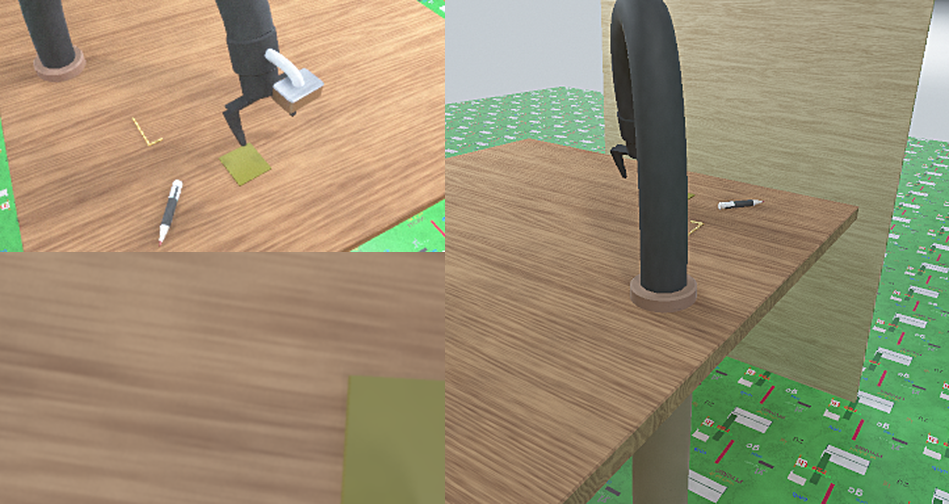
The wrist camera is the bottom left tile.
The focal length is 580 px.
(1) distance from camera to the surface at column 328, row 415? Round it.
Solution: 0.13 meters from the camera.
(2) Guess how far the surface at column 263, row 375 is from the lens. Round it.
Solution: About 0.13 meters.
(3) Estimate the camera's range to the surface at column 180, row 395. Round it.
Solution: Its depth is about 0.13 meters.
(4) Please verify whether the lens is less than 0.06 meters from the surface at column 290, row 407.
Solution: No
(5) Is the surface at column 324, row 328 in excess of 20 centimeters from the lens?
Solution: No
